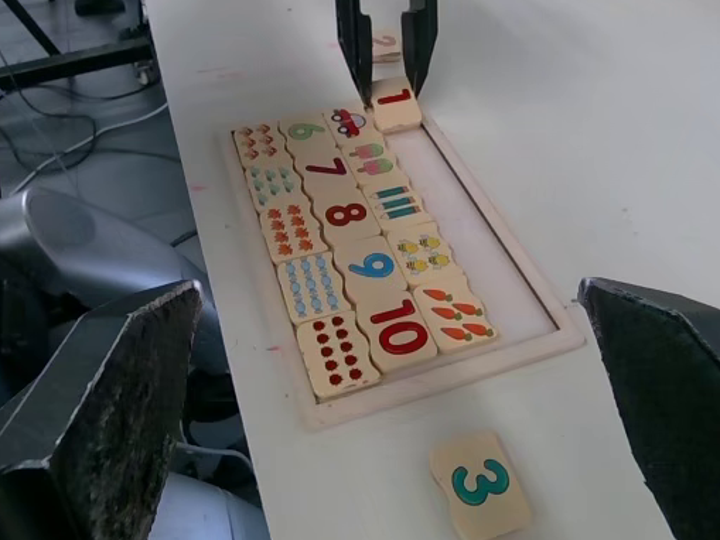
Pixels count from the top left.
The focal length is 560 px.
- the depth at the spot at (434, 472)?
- The camera is 0.209 m from the spot at (434, 472).
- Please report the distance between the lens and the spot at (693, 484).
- Roughly 0.074 m from the viewpoint.
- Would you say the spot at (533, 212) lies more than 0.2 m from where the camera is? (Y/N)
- Y.
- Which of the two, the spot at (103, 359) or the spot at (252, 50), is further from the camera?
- The spot at (252, 50), it's more distant.
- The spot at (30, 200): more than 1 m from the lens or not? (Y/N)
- N.
